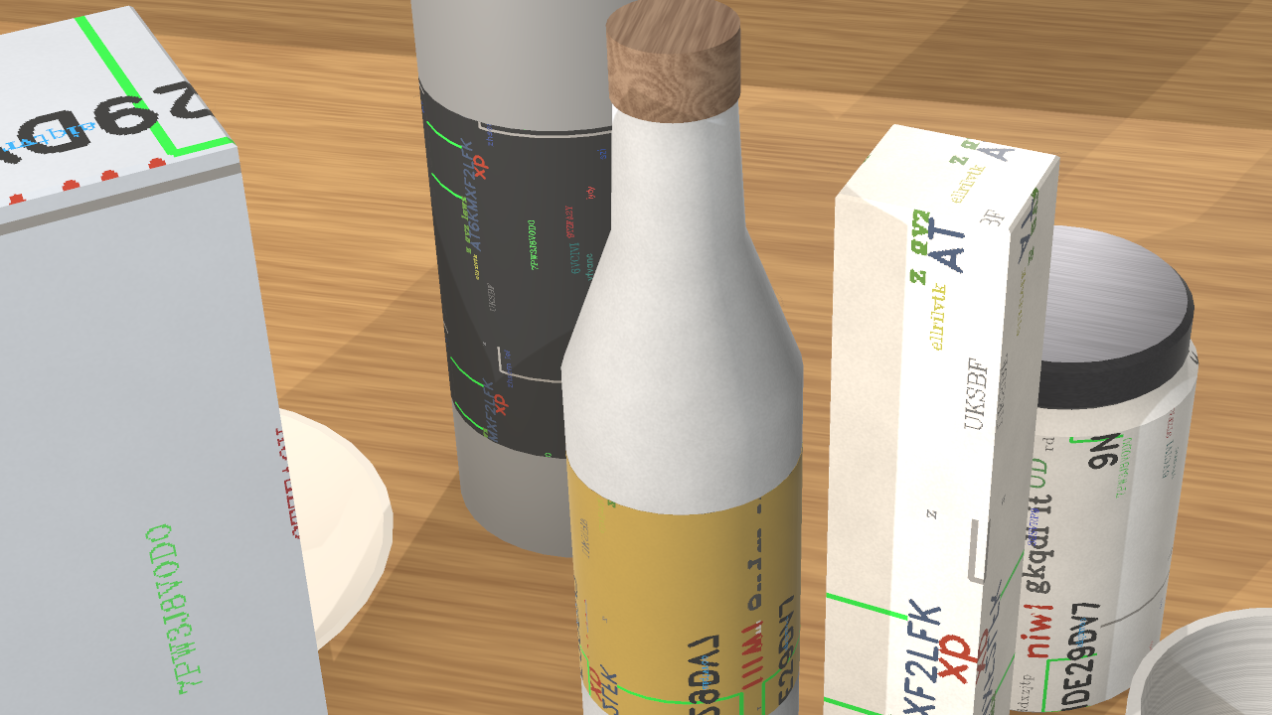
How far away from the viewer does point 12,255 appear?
0.299 metres

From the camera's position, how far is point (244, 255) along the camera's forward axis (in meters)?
0.317

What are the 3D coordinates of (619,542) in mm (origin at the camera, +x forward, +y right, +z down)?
(523, -4, 46)

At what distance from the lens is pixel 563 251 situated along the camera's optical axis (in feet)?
2.012

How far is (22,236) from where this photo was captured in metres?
0.298

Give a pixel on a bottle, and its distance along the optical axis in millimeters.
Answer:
[683,399], 497 millimeters

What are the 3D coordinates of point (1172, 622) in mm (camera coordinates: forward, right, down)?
(644, 163, 81)

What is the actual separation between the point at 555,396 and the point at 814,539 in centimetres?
10.2

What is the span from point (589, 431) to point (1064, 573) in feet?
0.491

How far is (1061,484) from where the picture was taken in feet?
1.835

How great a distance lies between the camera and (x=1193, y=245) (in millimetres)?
821

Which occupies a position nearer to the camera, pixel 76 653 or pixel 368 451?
pixel 76 653

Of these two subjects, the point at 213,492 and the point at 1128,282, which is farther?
the point at 1128,282

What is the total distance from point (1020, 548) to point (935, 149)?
0.383 feet

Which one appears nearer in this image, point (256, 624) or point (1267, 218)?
point (256, 624)

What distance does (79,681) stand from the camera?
34.2cm

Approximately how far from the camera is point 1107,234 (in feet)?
1.949

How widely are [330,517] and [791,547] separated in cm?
19.5
